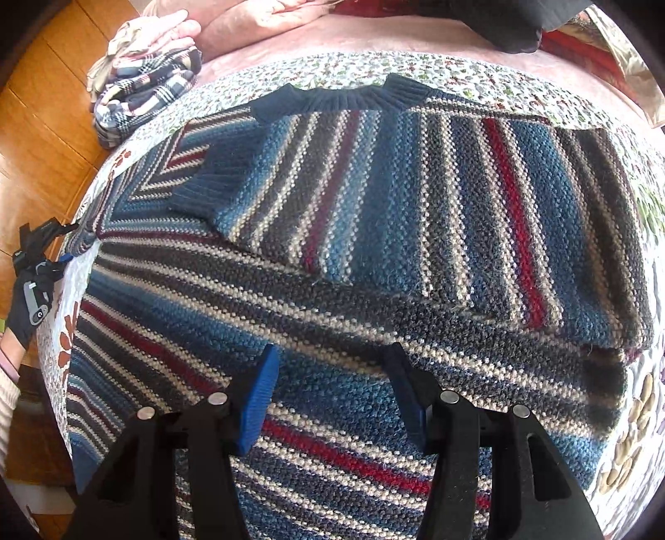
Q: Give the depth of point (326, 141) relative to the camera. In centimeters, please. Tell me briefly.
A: I'd say 16.5 cm.
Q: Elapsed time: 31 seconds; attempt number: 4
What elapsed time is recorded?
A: 31 seconds
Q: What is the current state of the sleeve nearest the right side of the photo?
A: The sleeve is folded inward across the front of the garment.
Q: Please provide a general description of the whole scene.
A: A striped knitted sweater in blue, grey, cream and red is laid out on a patterned fabric cover, with one sleeve folded across it. Dark gripper jaws extend into the view from the bottom, and another gripper is visible at the left edge. A pile of folded cloth, including a plaid piece, lies at the upper left near a wooden floor.
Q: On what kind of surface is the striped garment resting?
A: A light, patterned fabric cover
